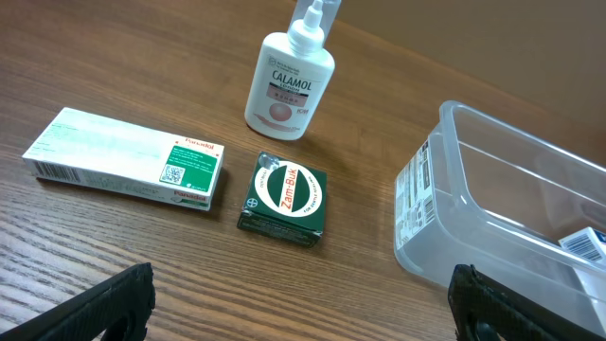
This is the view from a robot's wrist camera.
Which side of the container at (497, 193) do I nudge, left or right, so it ends up closer to the middle of the image? right
If you had to point to where the white-and-green carton at (93, 151) isn't, would you point right or left of centre? right
Within the frame, could more equal-width items be lined up side by side to the right of the container at (497, 193) than to its left? no
